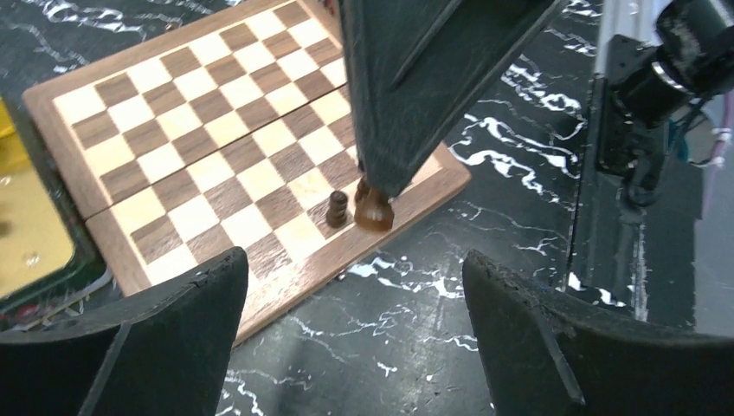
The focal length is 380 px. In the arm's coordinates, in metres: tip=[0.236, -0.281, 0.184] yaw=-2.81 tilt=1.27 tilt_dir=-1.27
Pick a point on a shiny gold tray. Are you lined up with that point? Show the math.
Shiny gold tray: pixel (36, 244)
Where the gripper would land if lowered straight down: (332, 313)
Error right in the image ~ -0.239 m
Error up in the image ~ 0.049 m
Image right, in the arm's axes = (cos(yaw), sin(yaw)) = (cos(-2.81), sin(-2.81)) = (-0.946, -0.326)
Image up, in the arm's axes = (-sin(yaw), cos(yaw)) = (0.326, -0.946)
Move = error right * image right + error up * image up = -0.239 * (-0.946, -0.326) + 0.049 * (0.326, -0.946) = (0.242, 0.032) m
Goal = tip + move = (0.236, -0.281) + (0.242, 0.032) = (0.478, -0.249) m
Distance to move = sqrt(0.242**2 + 0.032**2) = 0.244 m
Lined up (within 0.02 m)? 0.244 >= 0.02, so no
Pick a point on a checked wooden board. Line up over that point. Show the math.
Checked wooden board: pixel (197, 133)
Where the gripper would land if lowered straight down: (332, 313)
Error right in the image ~ -0.123 m
Error up in the image ~ 0.146 m
Image right, in the arm's axes = (cos(yaw), sin(yaw)) = (cos(-2.81), sin(-2.81)) = (-0.946, -0.326)
Image up, in the arm's axes = (-sin(yaw), cos(yaw)) = (0.326, -0.946)
Move = error right * image right + error up * image up = -0.123 * (-0.946, -0.326) + 0.146 * (0.326, -0.946) = (0.164, -0.098) m
Goal = tip + move = (0.236, -0.281) + (0.164, -0.098) = (0.400, -0.379) m
Distance to move = sqrt(0.164**2 + (-0.098)**2) = 0.191 m
Lined up before the move (within 0.02 m)? 0.191 >= 0.02, so no
